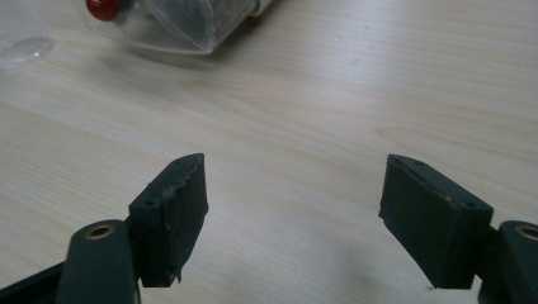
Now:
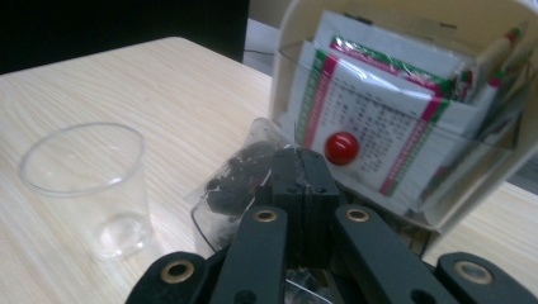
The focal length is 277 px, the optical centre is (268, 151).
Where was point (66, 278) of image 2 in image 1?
out of view
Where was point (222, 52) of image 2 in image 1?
out of view
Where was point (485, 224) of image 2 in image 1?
out of view
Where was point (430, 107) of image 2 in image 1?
out of view
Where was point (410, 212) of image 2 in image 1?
out of view
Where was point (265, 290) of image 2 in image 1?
on the gripper
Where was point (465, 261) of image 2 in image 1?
on the gripper
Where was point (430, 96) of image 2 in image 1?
out of view
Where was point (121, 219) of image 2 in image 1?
out of view
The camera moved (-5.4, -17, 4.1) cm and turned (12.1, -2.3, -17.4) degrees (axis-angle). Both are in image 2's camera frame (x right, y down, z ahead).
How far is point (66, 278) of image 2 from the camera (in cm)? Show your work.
Match in image 1: out of view, so can't triangulate
Estimated depth ≈ 20.7 cm
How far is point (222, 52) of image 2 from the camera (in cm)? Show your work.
Match in image 1: out of view, so can't triangulate
Estimated depth ≈ 132.9 cm
